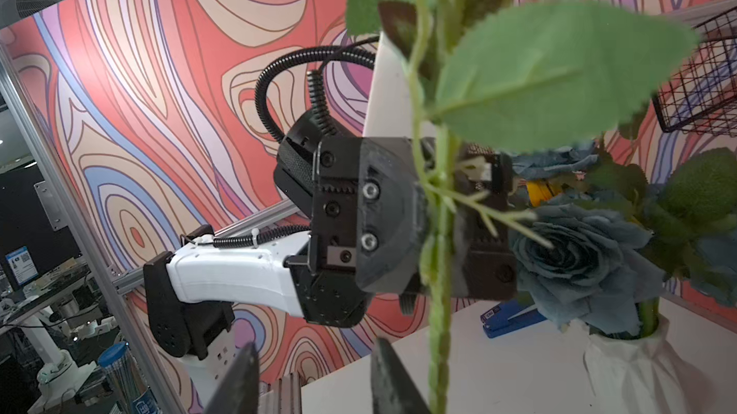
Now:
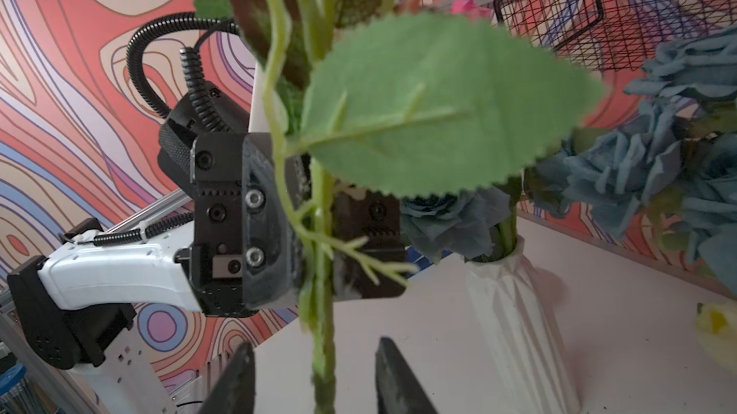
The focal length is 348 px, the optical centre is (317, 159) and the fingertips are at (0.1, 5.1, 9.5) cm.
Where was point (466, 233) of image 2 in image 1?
[605, 304]
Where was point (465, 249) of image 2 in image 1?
[601, 321]
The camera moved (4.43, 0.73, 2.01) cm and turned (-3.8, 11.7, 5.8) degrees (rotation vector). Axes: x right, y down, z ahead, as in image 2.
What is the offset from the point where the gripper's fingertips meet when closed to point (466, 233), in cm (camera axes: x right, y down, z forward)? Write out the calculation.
In image 1: (605, 304)
Lens distortion: small
Without the rotation = (605, 304) rotated by (3.8, -11.7, -5.8) degrees = (507, 239)
Shift in x = 507 - 466 = 41 px
Pixels from centre = 507 - 317 = 190 px
Depth = (focal length * move right - pixels from centre * move ahead) / shift = (348 * 4.43 - 190 * 2.01) / 41 = (1541.64 - 381.9) / 41 = 1159.74 / 41 = 28.3 cm
Right of the camera ~ 12.2 cm
Down from the camera ~ 5.7 cm
Offset = (right, down, depth) - fingertips = (12.2, 5.7, 28.3) - (0.1, 5.1, 9.5) = (12.1, 0.6, 18.8) cm
Between the fingers? no
